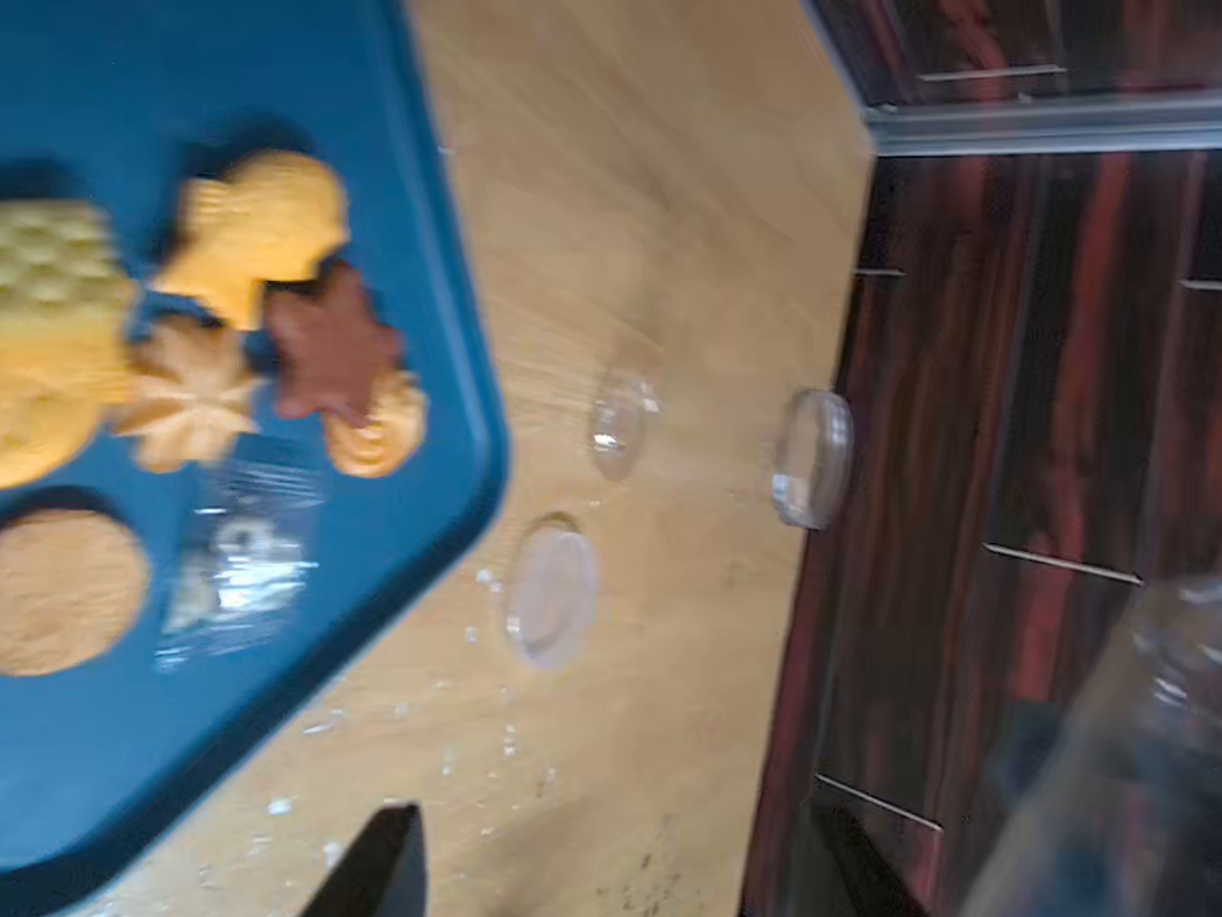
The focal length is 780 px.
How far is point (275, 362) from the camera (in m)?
0.251
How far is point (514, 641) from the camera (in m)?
0.390
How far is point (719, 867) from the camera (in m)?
0.675
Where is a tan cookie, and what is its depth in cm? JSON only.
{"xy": [47, 594], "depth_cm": 20.3}
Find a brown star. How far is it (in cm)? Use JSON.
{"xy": [333, 343], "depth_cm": 25.5}
